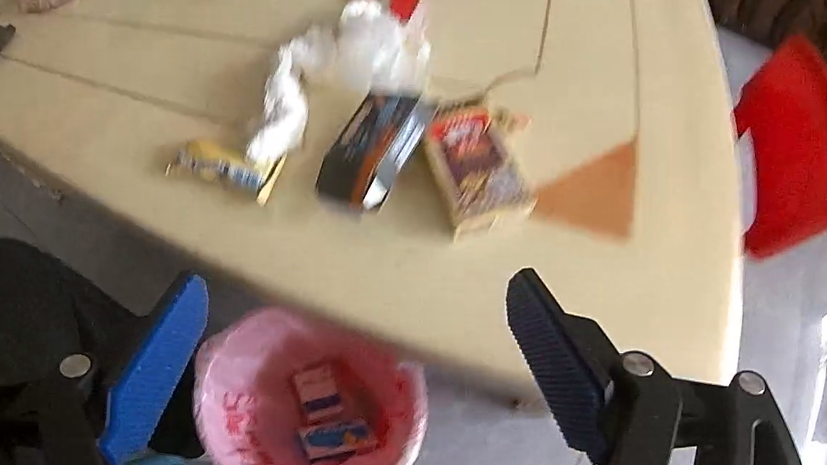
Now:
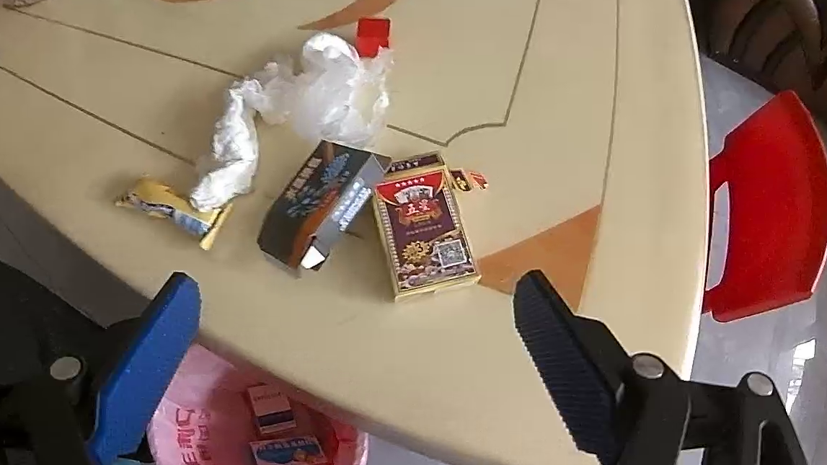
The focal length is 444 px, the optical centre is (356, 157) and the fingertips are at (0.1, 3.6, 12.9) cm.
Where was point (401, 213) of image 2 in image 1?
[452, 151]
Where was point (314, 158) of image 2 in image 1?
[364, 107]
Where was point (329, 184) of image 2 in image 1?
[383, 128]
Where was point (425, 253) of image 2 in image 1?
[480, 186]
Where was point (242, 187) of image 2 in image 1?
[294, 142]
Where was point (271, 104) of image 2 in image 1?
[318, 60]
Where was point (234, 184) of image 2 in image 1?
[287, 137]
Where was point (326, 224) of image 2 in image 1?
[384, 163]
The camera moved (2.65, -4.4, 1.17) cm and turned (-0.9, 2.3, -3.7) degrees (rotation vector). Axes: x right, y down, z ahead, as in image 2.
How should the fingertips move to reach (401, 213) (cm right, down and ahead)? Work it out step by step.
Match in image 1: (452, 151)
Lens distortion: small
With the camera's turn undone = (452, 151) rotated by (0.9, -2.3, 3.7) degrees = (434, 150)
Shift in y = 150 - 213 = -63 px
Pixels from centre = 150 - 157 = -7 px
Depth = (focal length * move down - pixels from centre * move ahead) / shift = (444 * (-4.4) - (-7) * 1.17) / (-63) = (-1953.6 - (-8.19)) / (-63) = -1945.41 / (-63) = 30.9 cm
Right of the camera = (x - centre x) * depth / focal length = (401 - 356) * 30.9 / 444 = 3.1 cm
Down from the camera = (y - centre y) * depth / focal length = (213 - 157) * 30.9 / 444 = 3.9 cm
From the fingertips = (right, down, depth) - fingertips = (3.1, 3.9, 30.9) - (0.1, 3.6, 12.9) = (3.0, 0.3, 18.0) cm
If I closed now, would that point be between the fingertips? no
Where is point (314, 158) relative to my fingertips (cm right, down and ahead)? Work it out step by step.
Match in image 1: (364, 107)
Lens distortion: small
With the camera's turn undone = (364, 107) rotated by (0.9, -2.3, 3.7) degrees = (350, 100)
Shift in y = 100 - 158 = -58 px
Pixels from centre = 100 - 157 = -57 px
Depth = (focal length * move down - pixels from centre * move ahead) / shift = (444 * (-4.4) - (-57) * 1.17) / (-58) = (-1953.6 - (-66.69)) / (-58) = -1886.91 / (-58) = 32.5 cm
Right of the camera = (x - centre x) * depth / focal length = (314 - 356) * 32.5 / 444 = -3.1 cm
Down from the camera = (y - centre y) * depth / focal length = (158 - 157) * 32.5 / 444 = 0.1 cm
From the fingertips = (right, down, depth) - fingertips = (-3.1, 0.1, 32.5) - (0.1, 3.6, 12.9) = (-3.2, -3.5, 19.6) cm
If I closed now, would that point be between the fingertips? no
